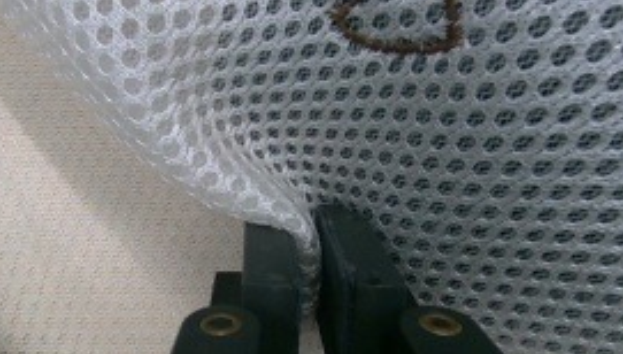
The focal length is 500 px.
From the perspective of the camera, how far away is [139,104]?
0.089 metres

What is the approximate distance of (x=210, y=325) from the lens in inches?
2.75

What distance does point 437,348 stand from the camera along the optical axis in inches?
2.61

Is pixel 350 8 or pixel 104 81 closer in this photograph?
pixel 104 81

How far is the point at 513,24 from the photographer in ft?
0.278

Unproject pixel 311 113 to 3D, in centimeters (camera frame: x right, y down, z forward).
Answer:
(0.0, -1.2, 10.1)

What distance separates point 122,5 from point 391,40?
51 mm

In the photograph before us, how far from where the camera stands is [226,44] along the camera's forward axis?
0.311ft

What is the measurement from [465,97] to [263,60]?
3.7 centimetres

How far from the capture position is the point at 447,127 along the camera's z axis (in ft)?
0.305

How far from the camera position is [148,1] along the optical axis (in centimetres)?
8.7

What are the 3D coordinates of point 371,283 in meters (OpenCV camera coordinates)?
(0.009, 0.016, 0.077)

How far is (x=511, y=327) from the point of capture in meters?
0.111

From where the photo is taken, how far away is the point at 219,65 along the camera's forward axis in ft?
0.315

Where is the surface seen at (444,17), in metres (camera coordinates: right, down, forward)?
(0.025, -0.031, 0.102)

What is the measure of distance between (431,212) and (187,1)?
6.1 centimetres

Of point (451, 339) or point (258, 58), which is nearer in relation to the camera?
point (451, 339)

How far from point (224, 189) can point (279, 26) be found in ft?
0.104

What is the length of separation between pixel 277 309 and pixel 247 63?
4.7cm
